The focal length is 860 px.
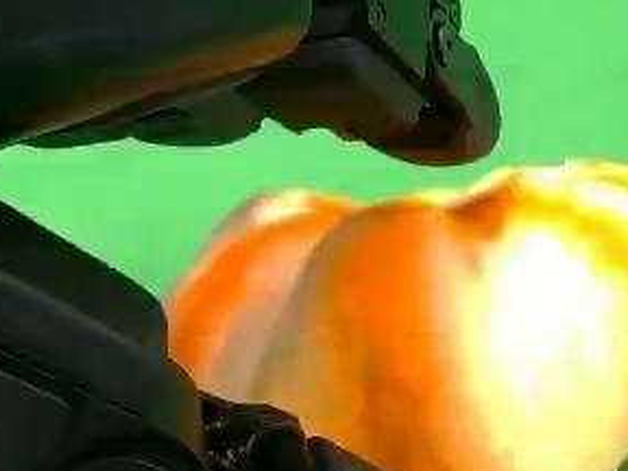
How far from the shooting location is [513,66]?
28.2 cm

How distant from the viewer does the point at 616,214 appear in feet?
0.47

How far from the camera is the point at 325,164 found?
10.85 inches

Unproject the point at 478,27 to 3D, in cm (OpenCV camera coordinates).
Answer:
(5.9, -7.5, 31.1)

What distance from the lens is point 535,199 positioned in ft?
0.47

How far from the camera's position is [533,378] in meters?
0.13

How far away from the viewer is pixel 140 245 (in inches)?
10.43

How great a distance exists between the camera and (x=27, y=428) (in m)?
0.08

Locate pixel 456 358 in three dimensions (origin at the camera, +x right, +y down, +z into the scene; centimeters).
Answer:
(2.2, 1.9, 12.9)

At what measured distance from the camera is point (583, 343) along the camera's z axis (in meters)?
0.13

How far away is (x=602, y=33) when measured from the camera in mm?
283

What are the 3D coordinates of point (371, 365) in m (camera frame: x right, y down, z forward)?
(0.009, 0.020, 0.130)
